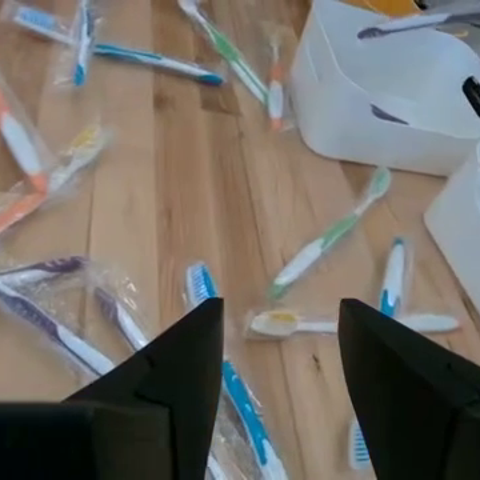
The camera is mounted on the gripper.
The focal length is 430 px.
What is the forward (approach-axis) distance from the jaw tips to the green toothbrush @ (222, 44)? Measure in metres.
Around 0.391 metres to go.
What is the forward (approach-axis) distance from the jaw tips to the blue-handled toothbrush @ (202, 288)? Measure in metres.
Around 0.148 metres to go.
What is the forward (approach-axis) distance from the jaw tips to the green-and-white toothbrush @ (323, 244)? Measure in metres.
Around 0.213 metres to go.
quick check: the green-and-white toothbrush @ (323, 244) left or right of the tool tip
I'm going with right.
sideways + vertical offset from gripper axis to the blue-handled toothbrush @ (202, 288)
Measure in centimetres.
The in-plane displacement from the gripper axis to the blue-handled toothbrush @ (202, 288) amounts to 3.6 centimetres left and 6.6 centimetres down.
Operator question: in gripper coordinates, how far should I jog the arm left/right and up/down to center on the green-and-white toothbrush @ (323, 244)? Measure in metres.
Move the gripper 0.051 metres right and 0.062 metres down.
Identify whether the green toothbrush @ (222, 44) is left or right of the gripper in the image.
For the green toothbrush @ (222, 44), it's left.
